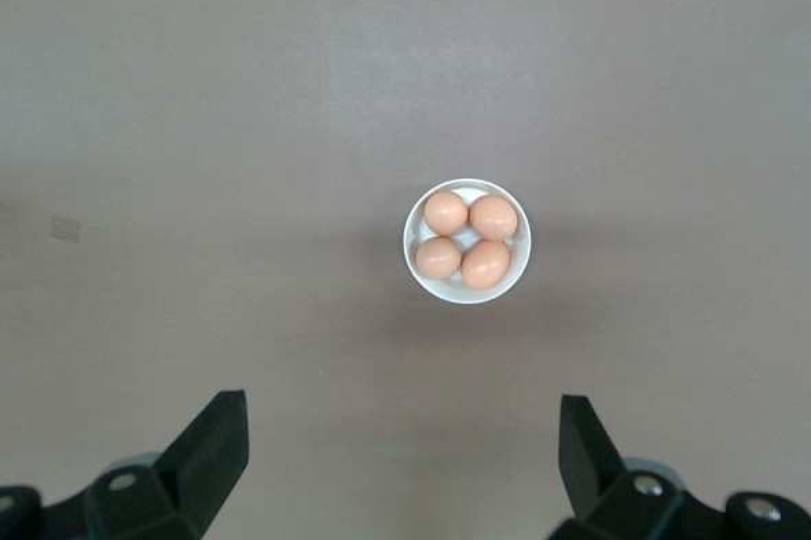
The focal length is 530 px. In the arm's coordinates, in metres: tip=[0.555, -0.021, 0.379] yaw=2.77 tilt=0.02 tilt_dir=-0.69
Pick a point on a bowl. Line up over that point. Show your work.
Bowl: at (450, 289)
Going straight down, the gripper lands at: (435, 235)
Offset right in the image ~ 0.013 m
Offset up in the image ~ -0.052 m
Image right, in the arm's axes = (cos(yaw), sin(yaw)) = (cos(2.77), sin(2.77)) = (-0.932, 0.363)
Image up, in the arm's axes = (-sin(yaw), cos(yaw)) = (-0.363, -0.932)
Move = offset right * image right + offset up * image up = 0.013 * (-0.932, 0.363) + (-0.052) * (-0.363, -0.932) = (0.007, 0.053) m
New position = tip + move = (0.555, -0.021) + (0.007, 0.053) = (0.562, 0.032) m
Distance to move = sqrt(0.007**2 + 0.053**2) = 0.053 m
Lined up before moving (within 0.02 m)? 0.053 >= 0.02, so no
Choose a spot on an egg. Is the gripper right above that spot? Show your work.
Egg: at (487, 261)
Going straight down, the gripper lands at: (435, 235)
Offset right in the image ~ 0.048 m
Offset up in the image ~ -0.024 m
Image right, in the arm's axes = (cos(yaw), sin(yaw)) = (cos(2.77), sin(2.77)) = (-0.932, 0.363)
Image up, in the arm's axes = (-sin(yaw), cos(yaw)) = (-0.363, -0.932)
Move = offset right * image right + offset up * image up = 0.048 * (-0.932, 0.363) + (-0.024) * (-0.363, -0.932) = (-0.036, 0.040) m
New position = tip + move = (0.555, -0.021) + (-0.036, 0.040) = (0.519, 0.019) m
Distance to move = sqrt((-0.036)**2 + 0.040**2) = 0.054 m
Lined up (within 0.02 m)? 0.054 >= 0.02, so no
